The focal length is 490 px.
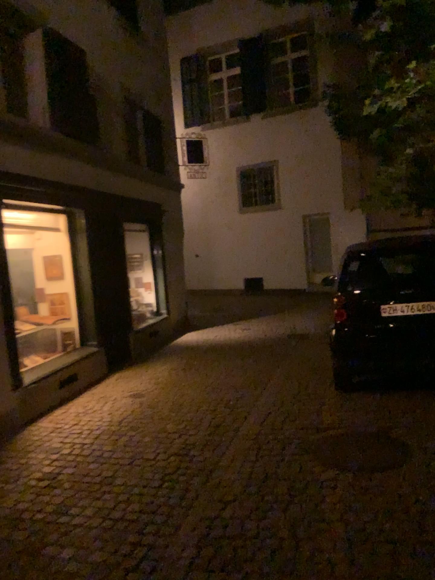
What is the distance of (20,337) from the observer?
15.9 ft

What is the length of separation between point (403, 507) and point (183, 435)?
6.41 ft

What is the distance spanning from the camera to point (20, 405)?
4680 millimetres

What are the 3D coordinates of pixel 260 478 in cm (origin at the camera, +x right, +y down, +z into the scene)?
(30, 134, 335)

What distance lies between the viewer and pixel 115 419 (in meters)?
4.64

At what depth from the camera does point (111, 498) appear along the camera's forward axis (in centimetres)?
321

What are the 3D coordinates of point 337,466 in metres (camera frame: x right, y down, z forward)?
(0.84, 1.28, 3.38)

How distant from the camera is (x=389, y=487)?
9.93 ft

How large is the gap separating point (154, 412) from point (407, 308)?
266 cm

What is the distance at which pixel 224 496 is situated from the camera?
3.15 metres

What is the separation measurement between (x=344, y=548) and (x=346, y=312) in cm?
272

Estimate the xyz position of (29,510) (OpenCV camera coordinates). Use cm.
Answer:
(-120, 145, 312)

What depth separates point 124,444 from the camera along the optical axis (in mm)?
4066

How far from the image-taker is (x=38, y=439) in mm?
4254

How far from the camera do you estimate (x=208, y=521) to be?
114 inches
